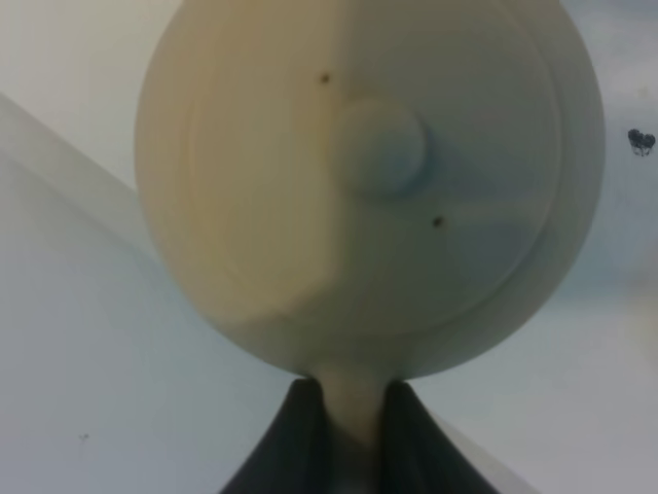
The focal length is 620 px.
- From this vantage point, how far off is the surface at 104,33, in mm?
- 269 mm
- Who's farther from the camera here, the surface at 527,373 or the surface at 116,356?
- The surface at 116,356
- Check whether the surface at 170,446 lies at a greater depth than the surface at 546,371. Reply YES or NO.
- YES
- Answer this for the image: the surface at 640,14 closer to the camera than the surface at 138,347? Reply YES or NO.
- YES
